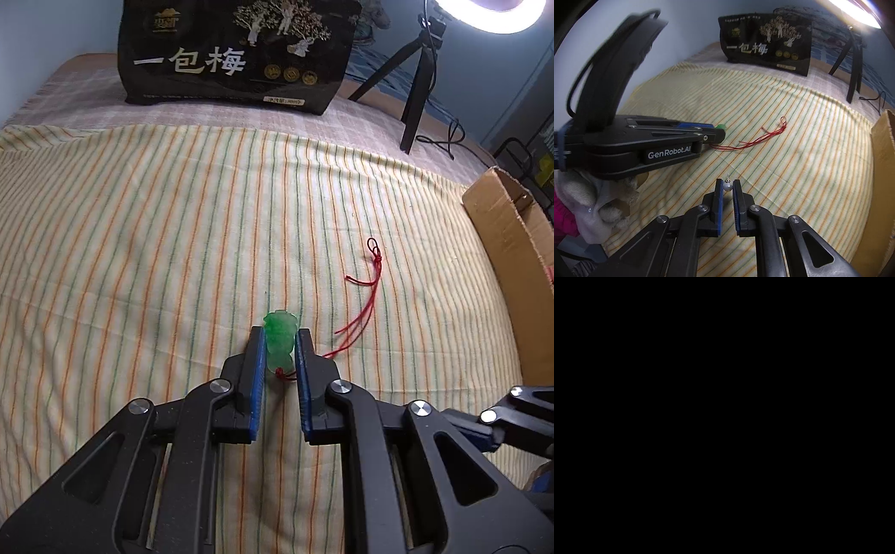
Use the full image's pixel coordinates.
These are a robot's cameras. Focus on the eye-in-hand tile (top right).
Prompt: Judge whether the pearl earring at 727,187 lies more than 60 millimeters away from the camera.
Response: yes

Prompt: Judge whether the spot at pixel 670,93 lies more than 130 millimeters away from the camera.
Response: yes

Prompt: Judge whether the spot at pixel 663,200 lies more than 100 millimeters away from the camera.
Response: yes

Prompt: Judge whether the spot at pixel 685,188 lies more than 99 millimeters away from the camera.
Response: yes

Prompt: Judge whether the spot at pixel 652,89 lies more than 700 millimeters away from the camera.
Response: no

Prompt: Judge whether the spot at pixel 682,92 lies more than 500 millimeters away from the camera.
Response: no

